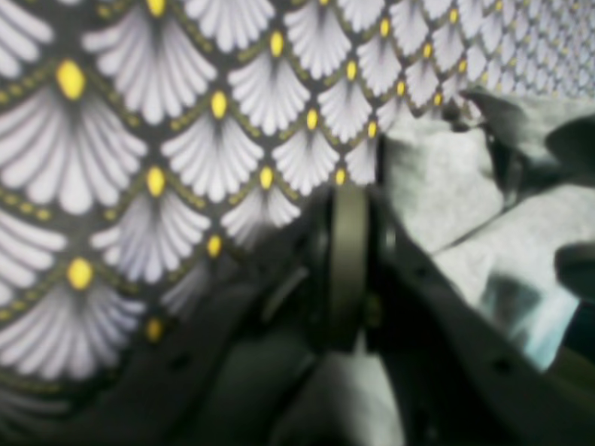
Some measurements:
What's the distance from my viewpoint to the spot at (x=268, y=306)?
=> 8.1 cm
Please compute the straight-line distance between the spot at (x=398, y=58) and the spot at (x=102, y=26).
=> 12.5 cm
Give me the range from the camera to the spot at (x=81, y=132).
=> 9.3 cm
